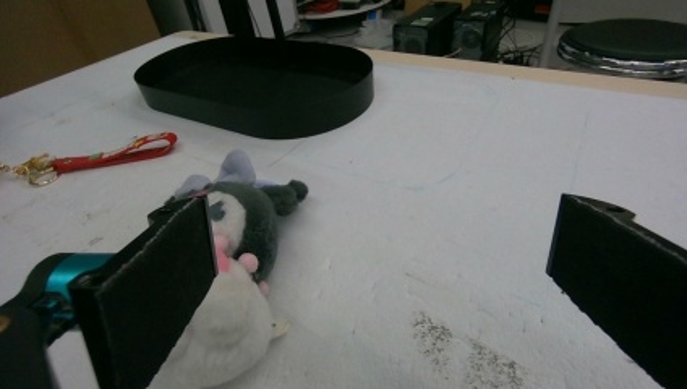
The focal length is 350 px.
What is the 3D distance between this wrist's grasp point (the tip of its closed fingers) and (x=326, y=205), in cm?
12.7

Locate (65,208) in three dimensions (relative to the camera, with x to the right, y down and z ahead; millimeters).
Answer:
(-215, 11, 270)

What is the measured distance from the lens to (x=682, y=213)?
19.9 cm

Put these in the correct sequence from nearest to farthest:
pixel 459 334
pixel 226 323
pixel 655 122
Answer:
pixel 226 323
pixel 459 334
pixel 655 122

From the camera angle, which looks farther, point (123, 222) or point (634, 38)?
point (634, 38)

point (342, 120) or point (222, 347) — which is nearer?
point (222, 347)

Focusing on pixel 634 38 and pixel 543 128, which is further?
pixel 634 38

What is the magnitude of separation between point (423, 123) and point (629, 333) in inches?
9.79

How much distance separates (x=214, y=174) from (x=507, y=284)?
0.726 ft

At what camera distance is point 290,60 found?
0.434 meters

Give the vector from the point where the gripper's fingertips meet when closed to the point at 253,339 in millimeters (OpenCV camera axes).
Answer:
(-46, 54, 33)

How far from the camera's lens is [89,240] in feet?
0.780

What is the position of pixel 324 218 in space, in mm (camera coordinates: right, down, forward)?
(-12, 16, 229)

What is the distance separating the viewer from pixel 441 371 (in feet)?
0.489

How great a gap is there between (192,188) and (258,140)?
0.127 metres

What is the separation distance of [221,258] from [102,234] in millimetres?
147

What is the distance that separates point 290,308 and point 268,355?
0.083 feet

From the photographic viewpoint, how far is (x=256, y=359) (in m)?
0.148

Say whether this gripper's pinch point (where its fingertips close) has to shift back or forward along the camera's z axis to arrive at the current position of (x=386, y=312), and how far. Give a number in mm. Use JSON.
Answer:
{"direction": "forward", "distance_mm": 61}

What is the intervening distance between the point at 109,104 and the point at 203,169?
0.232m

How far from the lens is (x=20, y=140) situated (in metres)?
0.373

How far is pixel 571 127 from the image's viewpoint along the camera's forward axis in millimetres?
275

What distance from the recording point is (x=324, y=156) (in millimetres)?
283

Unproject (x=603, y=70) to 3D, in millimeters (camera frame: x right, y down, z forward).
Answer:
(623, -295, 835)

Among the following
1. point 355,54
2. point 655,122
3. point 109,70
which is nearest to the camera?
point 655,122

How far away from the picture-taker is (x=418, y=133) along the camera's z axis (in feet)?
0.959

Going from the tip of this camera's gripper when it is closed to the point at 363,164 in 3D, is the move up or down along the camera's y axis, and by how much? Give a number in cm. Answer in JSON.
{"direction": "up", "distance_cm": 2.9}
